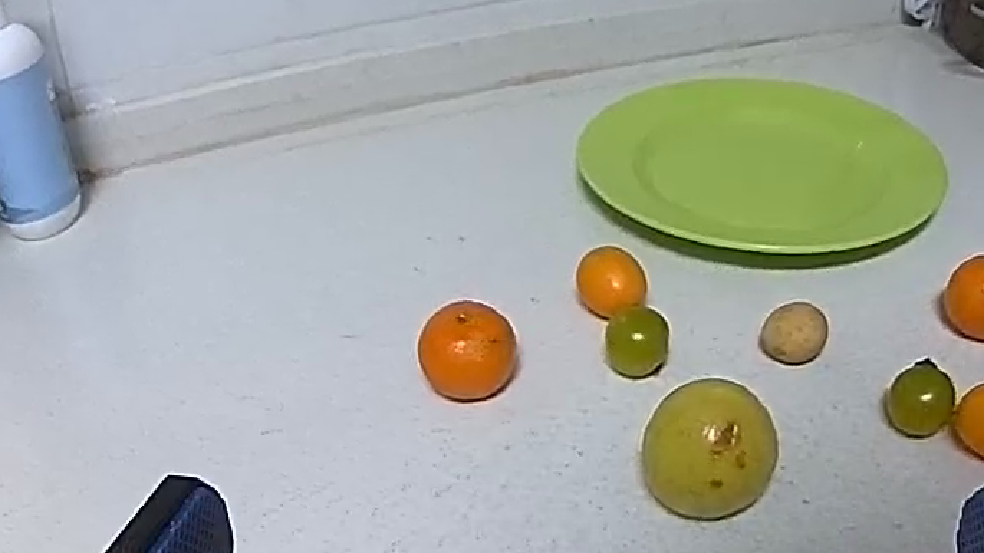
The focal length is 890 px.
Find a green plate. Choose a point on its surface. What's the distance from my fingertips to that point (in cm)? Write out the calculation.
Where the fingertips would meet: pixel (594, 462), depth ≈ 13.1 cm
Green plate: pixel (760, 168), depth ≈ 53.0 cm
Ahead = object depth - fingertip depth = 53.0 - 13.1 = 39.9 cm
Right of the fingertips ≈ 10.0 cm
Down from the fingertips ≈ -7.4 cm
Total distance = sqrt(ahead^2 + right^2 + down^2) = sqrt(39.9^2 + 10.0^2 + (-7.4)^2) = 41.8 cm
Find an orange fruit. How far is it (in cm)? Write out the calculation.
Pixel: (464, 349)
Edges: (466, 302), (466, 401)
Apparent size = 401 - 302 = 99 px
Physical size ≈ 4.1 cm
Depth = focal length * physical size / apparent size = 890 * 4.1 / 99 = 36.9 cm
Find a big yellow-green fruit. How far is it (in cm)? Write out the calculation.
Pixel: (713, 447)
Edges: (709, 379), (709, 519)
Apparent size = 519 - 379 = 140 px
Physical size ≈ 4.9 cm
Depth = focal length * physical size / apparent size = 890 * 4.9 / 140 = 31.1 cm
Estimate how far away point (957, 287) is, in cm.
38.6
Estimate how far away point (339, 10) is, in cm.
59.4
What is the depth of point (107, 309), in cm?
42.1
